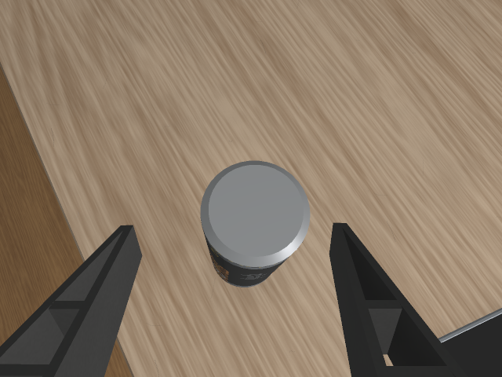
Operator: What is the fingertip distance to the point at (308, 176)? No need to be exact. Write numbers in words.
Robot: two hundred twenty-two millimetres
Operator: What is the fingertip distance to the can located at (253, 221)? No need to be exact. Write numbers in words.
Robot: fifty-eight millimetres
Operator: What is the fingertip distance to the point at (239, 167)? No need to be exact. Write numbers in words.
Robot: seventy-one millimetres
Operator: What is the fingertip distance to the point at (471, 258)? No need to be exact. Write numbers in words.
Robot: two hundred seventy-nine millimetres
